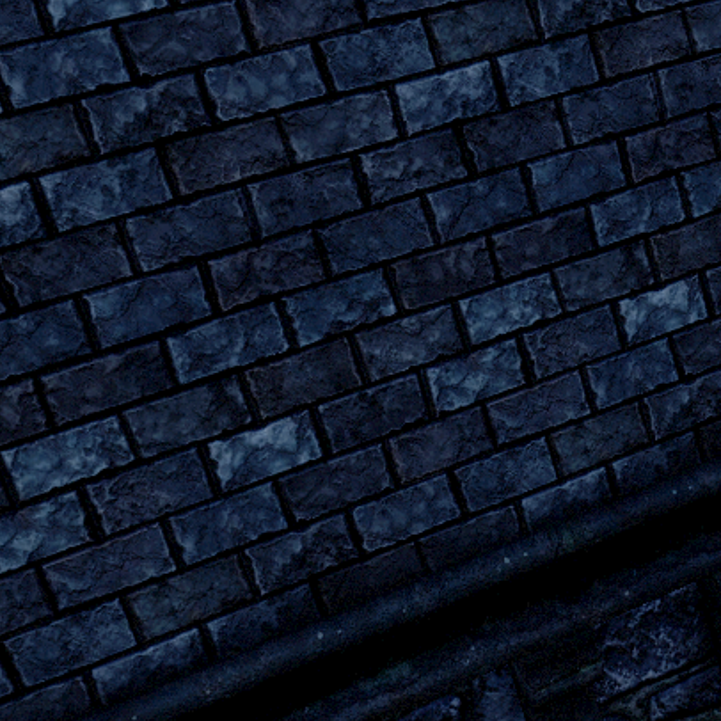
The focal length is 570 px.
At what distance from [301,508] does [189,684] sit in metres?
0.64

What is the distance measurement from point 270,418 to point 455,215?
919 millimetres

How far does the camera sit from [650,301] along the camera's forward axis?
1990 mm

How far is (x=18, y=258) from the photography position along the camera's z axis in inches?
70.9

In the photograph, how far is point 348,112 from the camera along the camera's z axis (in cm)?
183

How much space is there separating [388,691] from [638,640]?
4.44 ft

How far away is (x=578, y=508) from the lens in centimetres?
205

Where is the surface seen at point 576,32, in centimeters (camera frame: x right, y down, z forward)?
(76, -115, 187)

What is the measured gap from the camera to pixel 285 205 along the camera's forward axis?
6.06ft

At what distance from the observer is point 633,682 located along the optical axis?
8.86ft

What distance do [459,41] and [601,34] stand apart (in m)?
0.52

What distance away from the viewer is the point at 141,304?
6.05ft

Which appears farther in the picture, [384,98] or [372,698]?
[372,698]

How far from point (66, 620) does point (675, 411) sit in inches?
86.3

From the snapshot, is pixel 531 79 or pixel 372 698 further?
pixel 372 698

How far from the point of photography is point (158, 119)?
179cm

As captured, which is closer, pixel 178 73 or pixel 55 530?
pixel 178 73

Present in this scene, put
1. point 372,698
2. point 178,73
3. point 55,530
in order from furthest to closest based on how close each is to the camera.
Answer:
1. point 372,698
2. point 55,530
3. point 178,73

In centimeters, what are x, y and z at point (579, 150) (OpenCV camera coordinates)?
(78, -75, 191)

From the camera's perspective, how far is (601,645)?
266 cm

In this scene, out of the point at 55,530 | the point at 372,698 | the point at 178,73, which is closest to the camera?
the point at 178,73

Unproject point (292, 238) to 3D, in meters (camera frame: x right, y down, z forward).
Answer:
(-0.21, -0.40, 1.86)

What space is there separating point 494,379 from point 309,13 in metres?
1.35
